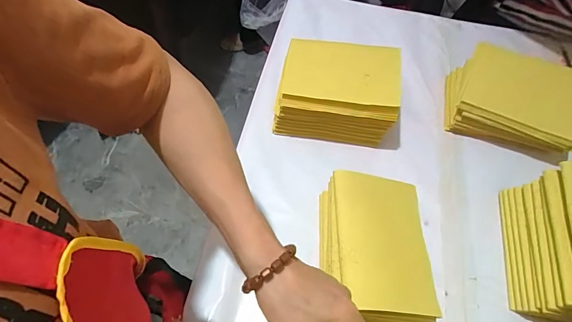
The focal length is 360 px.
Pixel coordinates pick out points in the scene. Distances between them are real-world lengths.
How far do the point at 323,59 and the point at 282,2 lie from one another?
2.993 ft

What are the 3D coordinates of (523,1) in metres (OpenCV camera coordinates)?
(0.452, -0.304, 0.691)

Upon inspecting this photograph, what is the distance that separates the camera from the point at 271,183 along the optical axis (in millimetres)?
535

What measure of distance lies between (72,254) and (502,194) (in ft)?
1.72

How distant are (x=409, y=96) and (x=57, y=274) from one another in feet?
1.93

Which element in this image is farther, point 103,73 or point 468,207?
point 468,207

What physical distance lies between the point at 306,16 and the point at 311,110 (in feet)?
1.05

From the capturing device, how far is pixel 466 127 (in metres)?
0.56

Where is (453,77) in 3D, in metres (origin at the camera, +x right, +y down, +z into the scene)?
(0.288, -0.142, 0.623)

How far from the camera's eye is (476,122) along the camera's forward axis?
0.54 m

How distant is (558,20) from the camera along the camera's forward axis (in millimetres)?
677

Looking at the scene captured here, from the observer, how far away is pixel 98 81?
0.24m

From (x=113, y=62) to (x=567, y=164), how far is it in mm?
484

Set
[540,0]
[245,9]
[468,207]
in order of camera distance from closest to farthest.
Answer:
[468,207] → [540,0] → [245,9]

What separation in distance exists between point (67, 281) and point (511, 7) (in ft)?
2.79

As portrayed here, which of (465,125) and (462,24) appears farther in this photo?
(462,24)

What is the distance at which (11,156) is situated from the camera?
174 millimetres

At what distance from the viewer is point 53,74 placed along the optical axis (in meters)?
0.21

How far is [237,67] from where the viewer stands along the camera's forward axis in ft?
6.27

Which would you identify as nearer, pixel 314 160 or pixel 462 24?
pixel 314 160

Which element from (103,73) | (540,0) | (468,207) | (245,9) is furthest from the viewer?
(245,9)

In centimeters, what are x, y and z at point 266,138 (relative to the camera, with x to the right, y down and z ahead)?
(-3.0, -3.4, 55.9)

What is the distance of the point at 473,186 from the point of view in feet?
1.75
